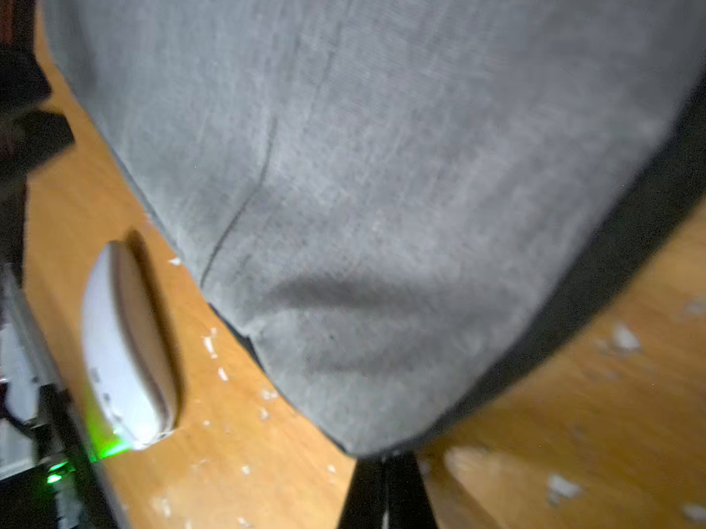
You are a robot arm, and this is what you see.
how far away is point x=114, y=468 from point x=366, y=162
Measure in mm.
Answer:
The real-world distance between point x=366, y=162 and point x=114, y=468 is approximately 296 mm.
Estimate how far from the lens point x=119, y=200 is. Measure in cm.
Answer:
Seen from the camera, point x=119, y=200 lies at a depth of 21.5 cm.
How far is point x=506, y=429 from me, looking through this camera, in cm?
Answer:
Along the camera's viewing axis, point x=506, y=429 is 7.8 cm out.
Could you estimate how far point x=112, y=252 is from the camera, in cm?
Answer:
Point x=112, y=252 appears at a camera distance of 18.9 cm.
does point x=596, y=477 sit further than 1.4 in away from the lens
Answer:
yes
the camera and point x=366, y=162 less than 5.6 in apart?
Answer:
yes
